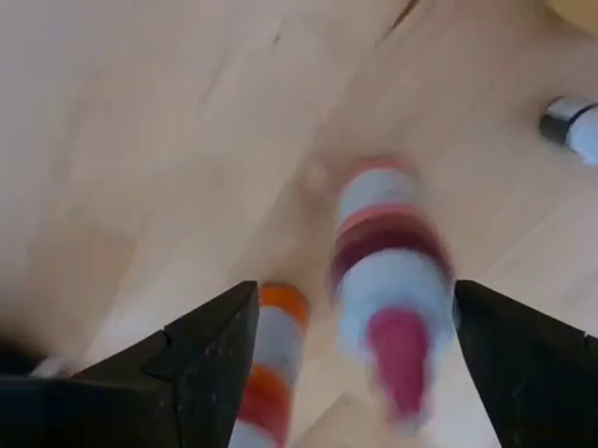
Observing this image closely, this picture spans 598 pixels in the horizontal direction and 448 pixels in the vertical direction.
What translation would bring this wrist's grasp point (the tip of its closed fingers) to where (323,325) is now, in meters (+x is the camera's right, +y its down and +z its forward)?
(0.001, 0.035, 0.110)

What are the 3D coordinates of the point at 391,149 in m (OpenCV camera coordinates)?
(0.040, -0.032, 0.175)

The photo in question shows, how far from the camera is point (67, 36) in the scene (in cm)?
17.0

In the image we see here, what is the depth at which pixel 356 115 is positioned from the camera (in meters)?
0.170

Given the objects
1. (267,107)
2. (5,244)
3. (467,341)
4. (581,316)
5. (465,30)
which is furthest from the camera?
(5,244)

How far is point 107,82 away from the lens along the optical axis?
6.96 inches

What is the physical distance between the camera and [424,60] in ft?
0.519

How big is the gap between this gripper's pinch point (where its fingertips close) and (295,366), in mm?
74

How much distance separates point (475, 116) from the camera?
16.5 cm

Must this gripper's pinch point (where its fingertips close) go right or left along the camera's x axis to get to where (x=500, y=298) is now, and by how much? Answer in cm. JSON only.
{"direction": "right", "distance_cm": 3.2}

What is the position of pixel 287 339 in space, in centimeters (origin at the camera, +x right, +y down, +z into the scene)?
(-0.5, 5.0, 17.4)

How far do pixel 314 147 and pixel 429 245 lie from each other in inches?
3.21

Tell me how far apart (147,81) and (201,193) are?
2.12 inches

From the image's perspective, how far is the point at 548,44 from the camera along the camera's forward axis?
0.151 meters

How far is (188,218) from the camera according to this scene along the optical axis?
0.201 meters

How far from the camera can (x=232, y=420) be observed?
0.084 meters

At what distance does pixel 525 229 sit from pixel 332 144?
97mm

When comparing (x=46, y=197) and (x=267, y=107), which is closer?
(x=267, y=107)

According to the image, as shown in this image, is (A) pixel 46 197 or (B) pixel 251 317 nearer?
(B) pixel 251 317

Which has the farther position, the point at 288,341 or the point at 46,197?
the point at 46,197

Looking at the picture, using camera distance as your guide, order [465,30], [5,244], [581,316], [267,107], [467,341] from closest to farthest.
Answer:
[467,341]
[465,30]
[267,107]
[581,316]
[5,244]

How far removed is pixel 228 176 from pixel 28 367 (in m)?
0.187

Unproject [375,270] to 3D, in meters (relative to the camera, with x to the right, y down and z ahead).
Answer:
(0.020, 0.012, 0.106)

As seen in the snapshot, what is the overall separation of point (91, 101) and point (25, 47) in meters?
0.033

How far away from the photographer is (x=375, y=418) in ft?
0.807

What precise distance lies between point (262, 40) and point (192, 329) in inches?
5.06

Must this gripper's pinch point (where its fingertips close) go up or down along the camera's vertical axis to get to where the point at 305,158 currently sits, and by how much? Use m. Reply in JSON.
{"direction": "up", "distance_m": 0.049}
